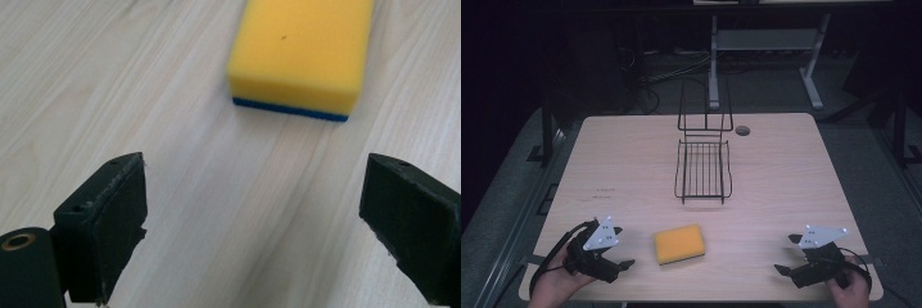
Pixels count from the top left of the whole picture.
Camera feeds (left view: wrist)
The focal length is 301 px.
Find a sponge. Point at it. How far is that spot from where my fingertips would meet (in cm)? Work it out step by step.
Where the fingertips would meet: pixel (253, 171), depth ≈ 11.4 cm
Sponge: pixel (304, 44), depth ≈ 15.6 cm
Ahead = object depth - fingertip depth = 15.6 - 11.4 = 4.2 cm
Right of the fingertips ≈ 3.0 cm
Down from the fingertips ≈ -6.4 cm
Straight-line distance = √(ahead² + right² + down²) = √(4.2² + 3.0² + (-6.4)²) = 8.2 cm
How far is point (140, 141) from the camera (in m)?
0.190
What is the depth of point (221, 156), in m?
0.178
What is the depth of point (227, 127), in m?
0.184
